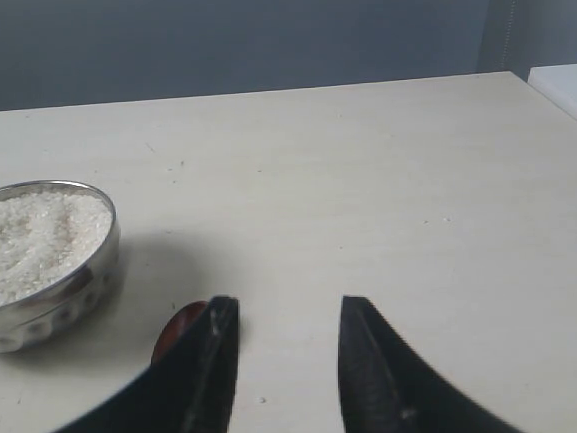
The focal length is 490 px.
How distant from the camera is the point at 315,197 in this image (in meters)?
0.46

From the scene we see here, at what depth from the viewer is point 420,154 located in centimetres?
51.3

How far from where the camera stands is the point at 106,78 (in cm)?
85.8

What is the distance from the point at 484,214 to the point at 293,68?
573 mm

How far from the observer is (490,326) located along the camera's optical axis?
331 millimetres

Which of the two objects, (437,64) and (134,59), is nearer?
(134,59)

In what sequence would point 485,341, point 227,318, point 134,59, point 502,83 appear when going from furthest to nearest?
point 134,59
point 502,83
point 485,341
point 227,318

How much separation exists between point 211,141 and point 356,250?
0.790 ft

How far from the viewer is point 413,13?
0.89 metres

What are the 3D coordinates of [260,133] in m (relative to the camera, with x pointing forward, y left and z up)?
(0.569, 0.033, 0.096)

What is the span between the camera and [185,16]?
82.0 centimetres

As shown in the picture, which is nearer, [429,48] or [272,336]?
[272,336]

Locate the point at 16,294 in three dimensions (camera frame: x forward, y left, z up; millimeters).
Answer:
(299, 161, -46)

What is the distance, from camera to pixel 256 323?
34.3 centimetres

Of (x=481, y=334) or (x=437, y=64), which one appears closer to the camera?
(x=481, y=334)

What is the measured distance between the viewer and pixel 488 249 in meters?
0.39

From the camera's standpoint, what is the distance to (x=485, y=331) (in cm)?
32.8

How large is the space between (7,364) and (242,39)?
26.66 inches

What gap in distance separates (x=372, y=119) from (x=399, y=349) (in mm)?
517

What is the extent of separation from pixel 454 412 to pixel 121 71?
88.9 cm

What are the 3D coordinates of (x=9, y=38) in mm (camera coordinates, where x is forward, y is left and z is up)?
(797, 450, 287)

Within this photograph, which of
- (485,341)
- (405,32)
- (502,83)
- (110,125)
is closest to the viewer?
(485,341)
